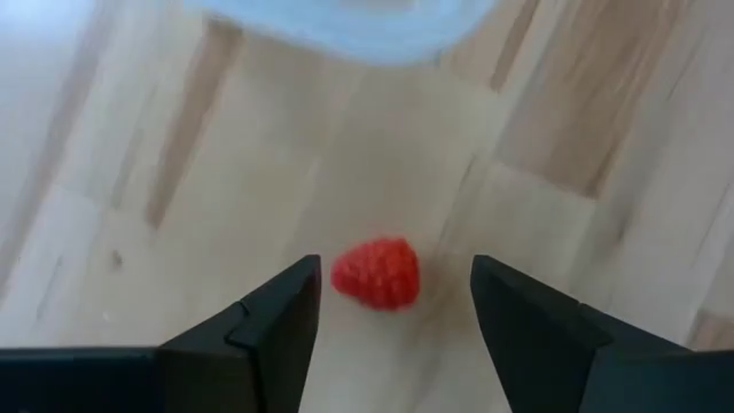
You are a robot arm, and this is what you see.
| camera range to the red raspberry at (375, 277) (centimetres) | 12 |
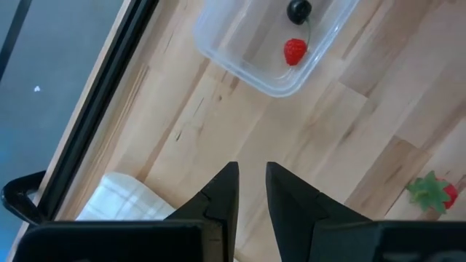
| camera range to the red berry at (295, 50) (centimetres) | 26 |
